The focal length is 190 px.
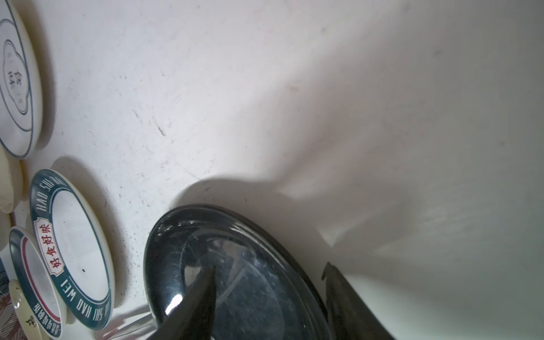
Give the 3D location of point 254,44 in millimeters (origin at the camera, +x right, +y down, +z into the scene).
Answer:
(-8, -58, 97)

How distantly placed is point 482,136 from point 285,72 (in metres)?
0.080

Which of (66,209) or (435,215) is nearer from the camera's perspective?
(435,215)

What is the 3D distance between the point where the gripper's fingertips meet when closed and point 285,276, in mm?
8

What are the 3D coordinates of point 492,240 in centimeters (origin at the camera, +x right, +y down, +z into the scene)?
(8.4, 2.6, 7.2)

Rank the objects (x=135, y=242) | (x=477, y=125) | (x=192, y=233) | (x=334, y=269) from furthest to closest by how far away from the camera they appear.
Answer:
1. (x=135, y=242)
2. (x=192, y=233)
3. (x=334, y=269)
4. (x=477, y=125)

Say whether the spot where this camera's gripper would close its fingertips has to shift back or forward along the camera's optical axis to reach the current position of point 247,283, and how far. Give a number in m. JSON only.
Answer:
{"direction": "forward", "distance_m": 0.022}

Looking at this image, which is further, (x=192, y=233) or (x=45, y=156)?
(x=45, y=156)

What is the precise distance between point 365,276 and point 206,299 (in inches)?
3.02

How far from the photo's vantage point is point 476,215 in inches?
2.87

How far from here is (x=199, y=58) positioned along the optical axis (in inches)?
4.42

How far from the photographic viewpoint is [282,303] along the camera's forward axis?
4.14 inches

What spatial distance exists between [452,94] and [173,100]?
0.143 metres

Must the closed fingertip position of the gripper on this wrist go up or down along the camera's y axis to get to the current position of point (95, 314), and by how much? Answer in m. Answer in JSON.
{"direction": "down", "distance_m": 0.111}

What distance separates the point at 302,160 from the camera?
0.098 m

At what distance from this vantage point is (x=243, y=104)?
10.5 centimetres

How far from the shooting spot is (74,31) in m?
0.165

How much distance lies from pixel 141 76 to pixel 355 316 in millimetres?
178

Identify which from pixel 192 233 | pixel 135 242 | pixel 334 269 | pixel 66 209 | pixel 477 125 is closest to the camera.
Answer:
pixel 477 125

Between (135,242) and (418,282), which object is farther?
(135,242)

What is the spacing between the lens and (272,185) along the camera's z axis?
108 mm

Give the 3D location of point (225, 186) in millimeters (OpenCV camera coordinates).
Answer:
(-29, 12, 122)

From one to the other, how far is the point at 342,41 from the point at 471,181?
2.81 inches

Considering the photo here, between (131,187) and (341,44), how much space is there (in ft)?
0.616

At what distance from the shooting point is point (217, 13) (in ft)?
0.336

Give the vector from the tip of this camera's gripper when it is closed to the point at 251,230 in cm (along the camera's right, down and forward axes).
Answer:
(-0.9, -2.0, 0.3)

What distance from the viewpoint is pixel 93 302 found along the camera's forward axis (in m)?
0.231
